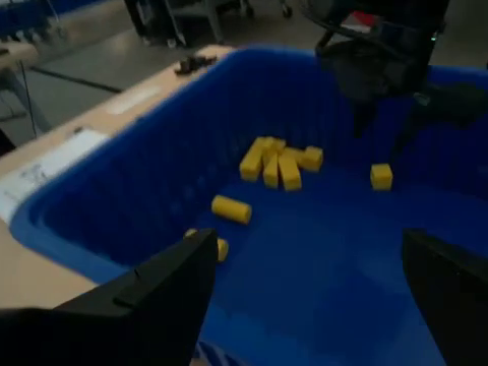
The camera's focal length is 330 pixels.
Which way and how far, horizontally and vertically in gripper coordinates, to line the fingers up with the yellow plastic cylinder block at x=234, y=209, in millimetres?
89 left; 160 down

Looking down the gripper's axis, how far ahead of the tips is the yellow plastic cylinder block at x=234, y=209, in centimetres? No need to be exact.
38

